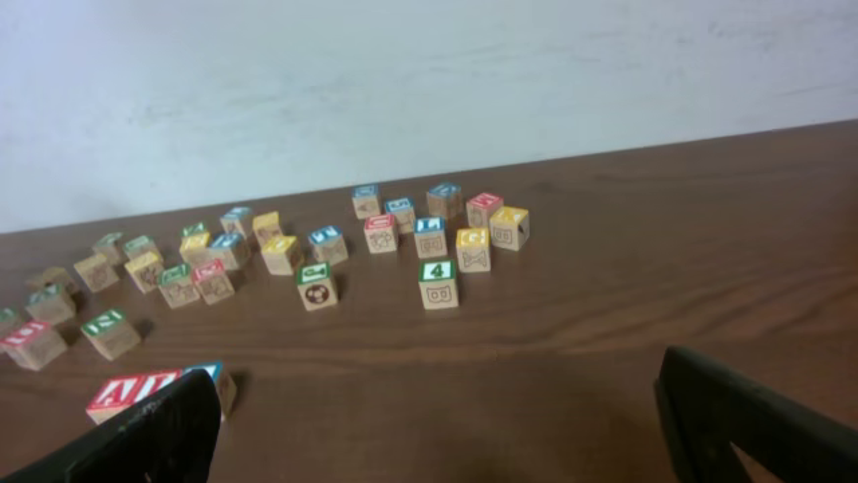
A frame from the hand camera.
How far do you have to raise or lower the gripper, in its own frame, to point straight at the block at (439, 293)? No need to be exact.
12cm down

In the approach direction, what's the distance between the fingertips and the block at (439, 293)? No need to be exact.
25cm

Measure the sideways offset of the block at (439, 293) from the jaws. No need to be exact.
1cm to the right

